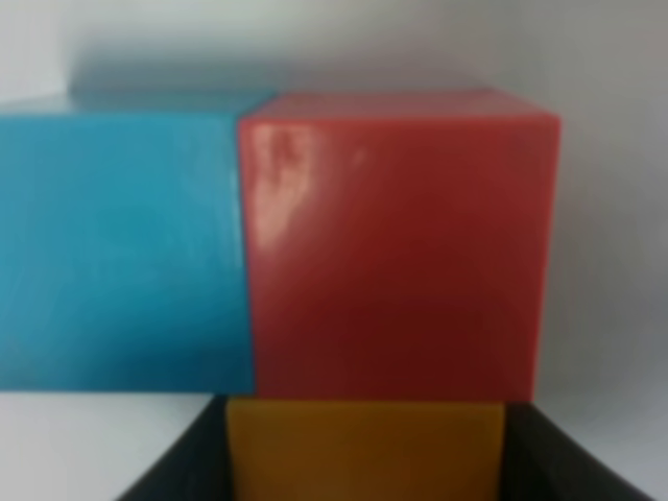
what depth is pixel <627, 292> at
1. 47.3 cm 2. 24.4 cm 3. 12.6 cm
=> 3
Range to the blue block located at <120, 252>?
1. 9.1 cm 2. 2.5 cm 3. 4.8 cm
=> 1
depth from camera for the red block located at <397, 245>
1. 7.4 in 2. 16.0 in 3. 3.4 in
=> 3
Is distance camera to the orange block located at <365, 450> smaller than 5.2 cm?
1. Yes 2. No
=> 2
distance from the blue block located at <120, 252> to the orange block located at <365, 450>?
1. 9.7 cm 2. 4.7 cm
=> 2
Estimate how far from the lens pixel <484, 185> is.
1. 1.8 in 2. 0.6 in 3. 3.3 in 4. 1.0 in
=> 3
